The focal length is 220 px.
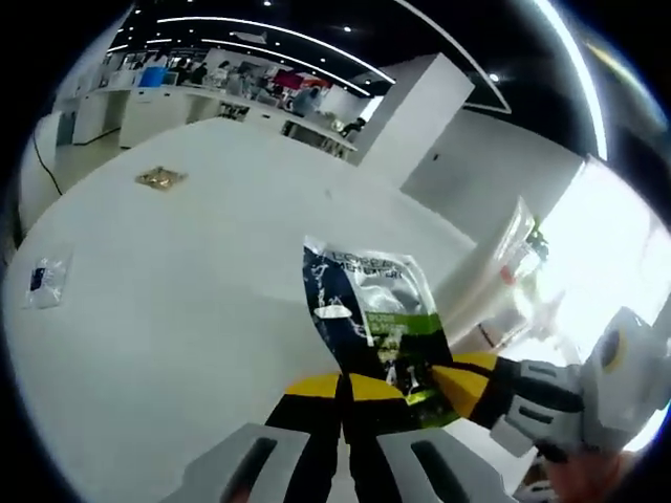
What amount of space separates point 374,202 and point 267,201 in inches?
14.55

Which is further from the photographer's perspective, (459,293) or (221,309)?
(459,293)

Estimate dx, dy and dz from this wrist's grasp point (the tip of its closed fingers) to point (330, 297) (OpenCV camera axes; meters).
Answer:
(-0.007, -0.034, 0.021)

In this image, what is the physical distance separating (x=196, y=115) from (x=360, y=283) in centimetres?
299.4

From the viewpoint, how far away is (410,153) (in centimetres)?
230.8

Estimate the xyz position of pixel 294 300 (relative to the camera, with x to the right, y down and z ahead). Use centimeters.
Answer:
(-4.7, 2.6, 19.9)

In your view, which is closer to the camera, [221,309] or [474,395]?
[474,395]

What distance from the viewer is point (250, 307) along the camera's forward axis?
0.168 metres

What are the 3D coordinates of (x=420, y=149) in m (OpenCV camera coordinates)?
(0.912, -1.492, 2.284)

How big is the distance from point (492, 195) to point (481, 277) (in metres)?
2.590

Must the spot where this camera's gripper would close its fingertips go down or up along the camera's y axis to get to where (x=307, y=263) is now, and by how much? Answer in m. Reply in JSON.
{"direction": "up", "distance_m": 0.056}

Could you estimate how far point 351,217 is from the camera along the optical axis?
426mm

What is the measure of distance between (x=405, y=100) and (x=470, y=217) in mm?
1552

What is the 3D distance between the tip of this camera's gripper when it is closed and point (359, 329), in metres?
0.023

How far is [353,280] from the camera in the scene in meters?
0.159

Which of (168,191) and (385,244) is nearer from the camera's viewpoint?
(168,191)

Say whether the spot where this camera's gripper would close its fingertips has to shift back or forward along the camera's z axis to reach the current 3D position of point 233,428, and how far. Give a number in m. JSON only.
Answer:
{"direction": "back", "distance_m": 0.029}

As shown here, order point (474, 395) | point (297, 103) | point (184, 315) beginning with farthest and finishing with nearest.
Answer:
point (297, 103) > point (184, 315) > point (474, 395)

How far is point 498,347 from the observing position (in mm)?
156

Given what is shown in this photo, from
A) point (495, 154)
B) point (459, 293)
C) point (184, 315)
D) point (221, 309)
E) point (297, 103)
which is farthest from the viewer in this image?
point (297, 103)

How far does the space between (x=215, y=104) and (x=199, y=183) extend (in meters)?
3.185

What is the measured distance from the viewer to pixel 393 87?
6.748ft

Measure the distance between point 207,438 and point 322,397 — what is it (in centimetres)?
8.3

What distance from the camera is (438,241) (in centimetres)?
67.8

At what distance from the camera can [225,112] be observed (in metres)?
2.722

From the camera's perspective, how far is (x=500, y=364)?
0.404 ft

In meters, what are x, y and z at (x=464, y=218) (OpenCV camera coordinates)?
(1.429, -0.646, 2.333)
